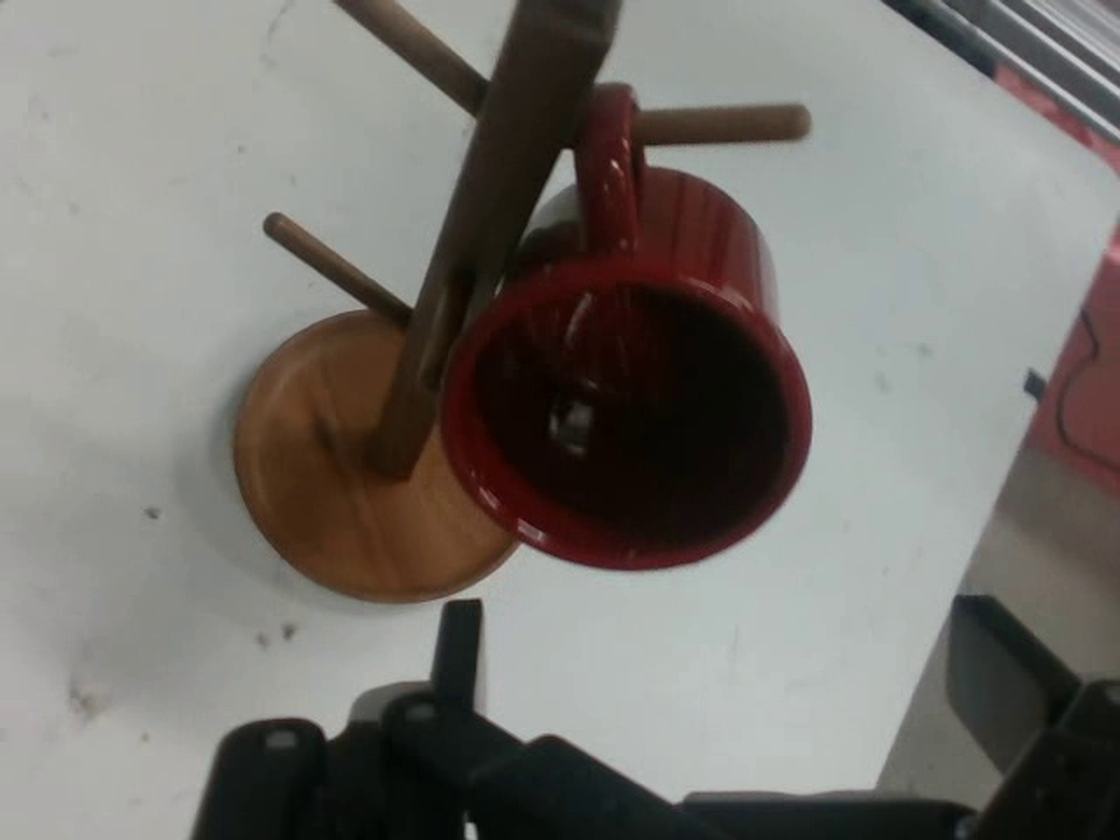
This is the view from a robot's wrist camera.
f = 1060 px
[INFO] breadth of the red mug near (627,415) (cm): 8.9
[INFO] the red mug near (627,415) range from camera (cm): 37.1
